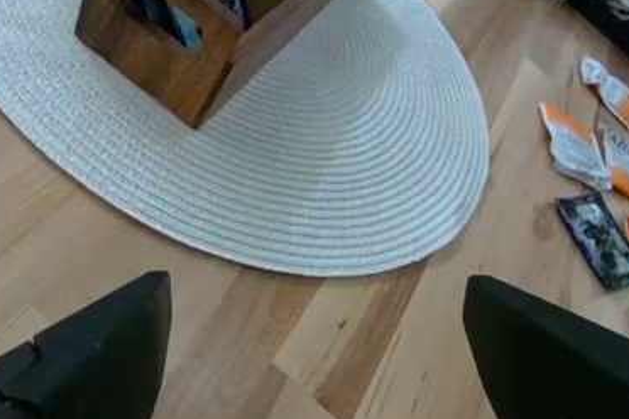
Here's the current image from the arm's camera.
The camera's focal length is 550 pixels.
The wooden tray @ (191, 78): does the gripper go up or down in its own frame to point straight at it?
up
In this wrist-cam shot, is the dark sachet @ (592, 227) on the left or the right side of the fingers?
right
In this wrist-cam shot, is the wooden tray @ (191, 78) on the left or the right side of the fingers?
left
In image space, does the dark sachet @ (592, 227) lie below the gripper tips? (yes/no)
No.
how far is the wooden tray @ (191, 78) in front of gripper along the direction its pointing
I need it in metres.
0.174
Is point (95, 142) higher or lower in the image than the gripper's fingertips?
Higher.
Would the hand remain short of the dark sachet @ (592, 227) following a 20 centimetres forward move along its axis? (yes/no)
Yes.
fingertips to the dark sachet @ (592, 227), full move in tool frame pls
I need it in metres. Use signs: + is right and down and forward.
0.223, 0.097, 0.282
